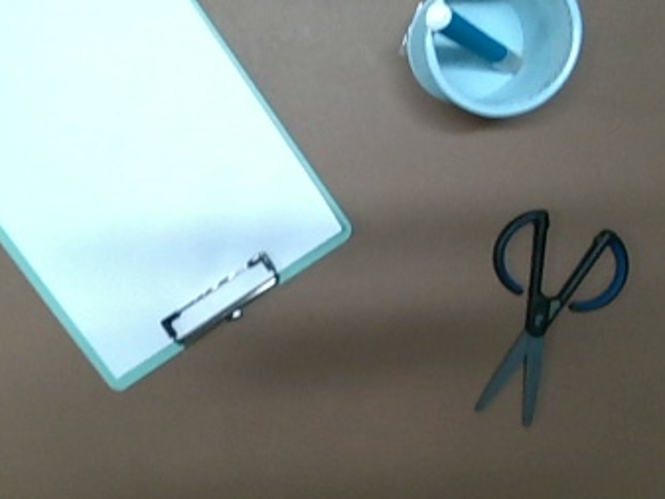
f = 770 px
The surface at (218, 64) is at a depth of 0.54 metres.
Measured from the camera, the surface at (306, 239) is 0.56 metres away.
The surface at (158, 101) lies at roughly 0.54 metres from the camera.
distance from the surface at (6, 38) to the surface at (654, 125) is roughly 0.46 metres
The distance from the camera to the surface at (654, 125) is 0.55 metres.
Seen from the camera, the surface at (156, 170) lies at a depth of 0.55 metres.
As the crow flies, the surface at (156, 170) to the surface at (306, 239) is 0.12 metres.
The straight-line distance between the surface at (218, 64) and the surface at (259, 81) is 0.03 metres.
